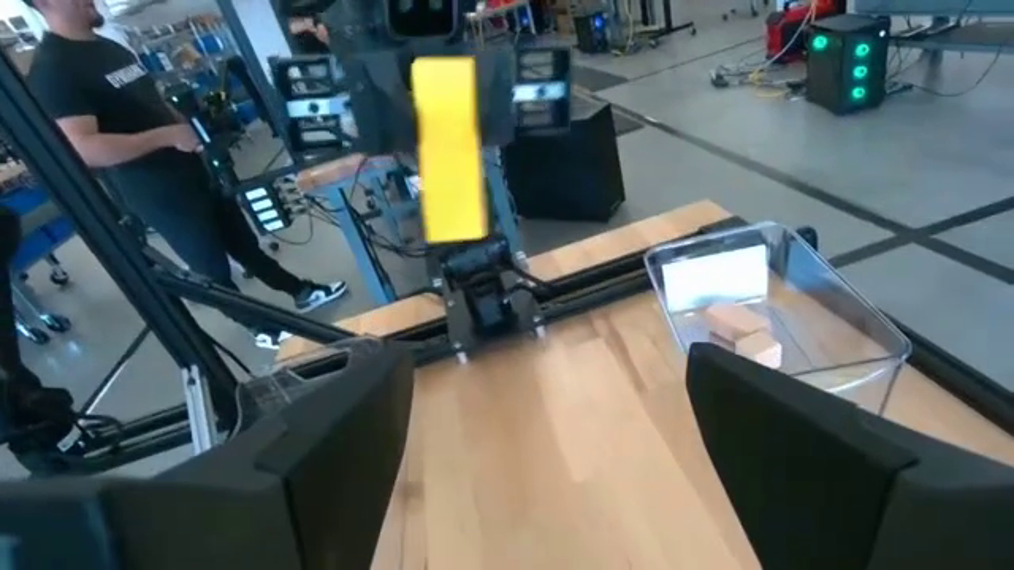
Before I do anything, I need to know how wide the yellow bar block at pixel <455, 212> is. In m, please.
0.031
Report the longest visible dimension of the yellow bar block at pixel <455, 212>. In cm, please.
9.1
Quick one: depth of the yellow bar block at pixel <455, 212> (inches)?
10.3
